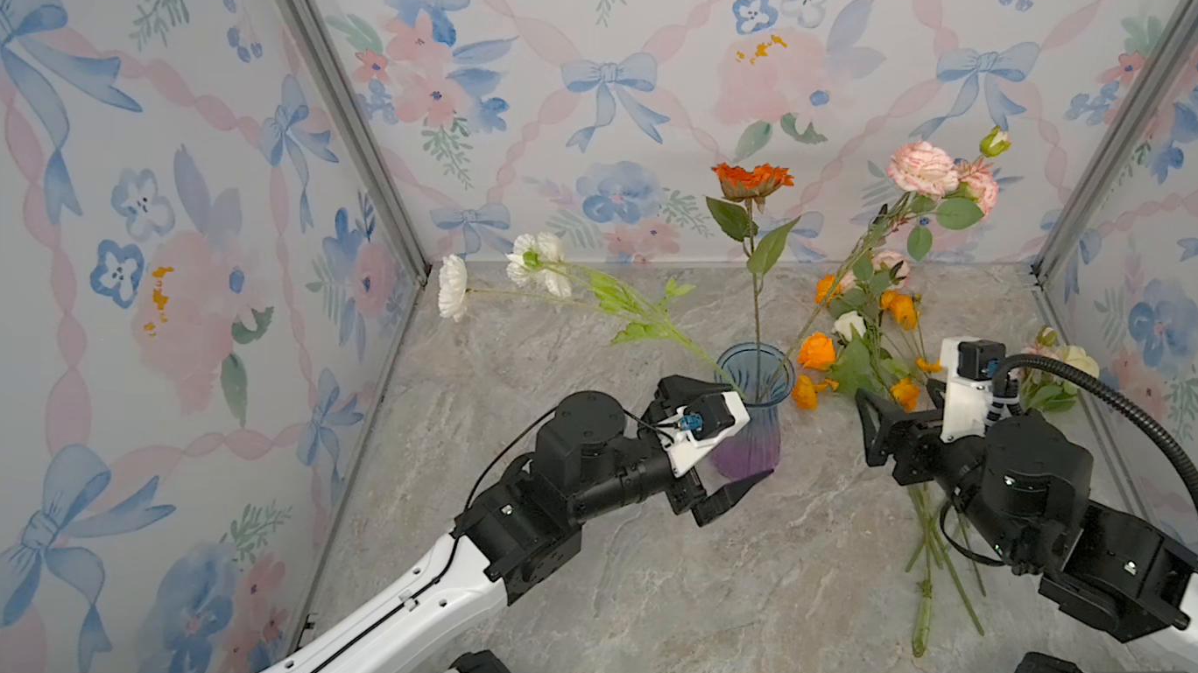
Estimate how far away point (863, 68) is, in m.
0.972
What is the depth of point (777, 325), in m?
1.147
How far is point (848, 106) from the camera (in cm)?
102.5
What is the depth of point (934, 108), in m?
1.022
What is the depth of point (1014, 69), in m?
0.974
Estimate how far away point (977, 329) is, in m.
1.144
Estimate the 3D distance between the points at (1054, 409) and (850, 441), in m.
0.334
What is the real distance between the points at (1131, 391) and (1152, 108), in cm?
43.4
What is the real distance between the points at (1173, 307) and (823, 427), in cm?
53.4
